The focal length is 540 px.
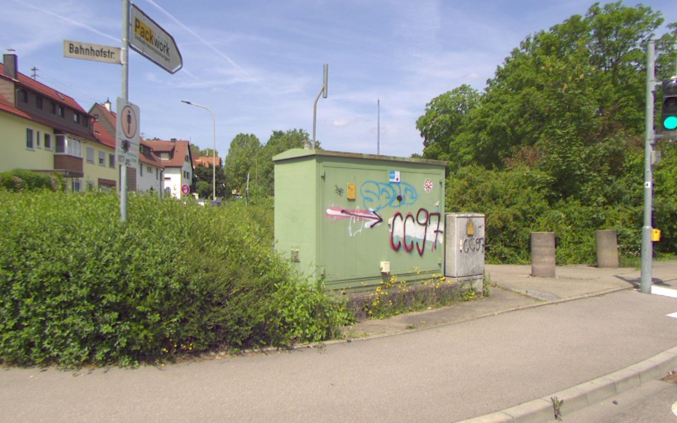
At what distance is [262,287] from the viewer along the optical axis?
5.29 metres

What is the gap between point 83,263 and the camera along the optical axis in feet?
14.4

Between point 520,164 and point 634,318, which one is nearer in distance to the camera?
point 634,318

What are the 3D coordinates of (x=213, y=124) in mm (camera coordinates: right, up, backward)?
(-8560, 5692, -35835)

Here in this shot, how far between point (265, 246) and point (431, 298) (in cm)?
274

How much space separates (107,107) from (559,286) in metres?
57.1

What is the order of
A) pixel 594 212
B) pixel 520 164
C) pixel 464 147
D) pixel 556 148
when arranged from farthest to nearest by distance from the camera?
pixel 464 147
pixel 520 164
pixel 556 148
pixel 594 212

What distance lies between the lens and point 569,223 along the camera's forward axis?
1704cm

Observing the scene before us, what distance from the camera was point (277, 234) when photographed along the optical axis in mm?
7434

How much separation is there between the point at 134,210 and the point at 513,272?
34.2 feet

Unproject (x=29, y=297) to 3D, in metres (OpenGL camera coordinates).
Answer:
(-2.63, -0.70, -4.30)

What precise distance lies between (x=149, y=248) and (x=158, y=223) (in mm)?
369

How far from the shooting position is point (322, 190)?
687 centimetres

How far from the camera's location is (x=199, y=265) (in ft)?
15.9

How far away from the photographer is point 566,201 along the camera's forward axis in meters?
17.9

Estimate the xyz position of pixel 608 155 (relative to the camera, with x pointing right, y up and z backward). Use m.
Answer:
(9.17, 1.86, -19.57)

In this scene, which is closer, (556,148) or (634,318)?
(634,318)

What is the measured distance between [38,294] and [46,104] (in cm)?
3593

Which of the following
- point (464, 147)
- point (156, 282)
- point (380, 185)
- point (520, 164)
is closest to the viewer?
point (156, 282)

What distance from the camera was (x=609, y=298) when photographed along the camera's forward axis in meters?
9.03

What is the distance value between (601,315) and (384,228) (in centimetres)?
303

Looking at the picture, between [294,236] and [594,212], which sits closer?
[294,236]

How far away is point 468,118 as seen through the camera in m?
61.7
